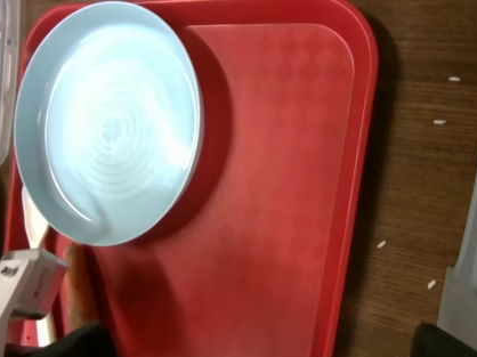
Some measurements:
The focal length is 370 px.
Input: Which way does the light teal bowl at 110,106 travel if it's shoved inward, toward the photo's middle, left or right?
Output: Right.
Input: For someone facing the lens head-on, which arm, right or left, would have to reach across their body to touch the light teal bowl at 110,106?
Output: Left.
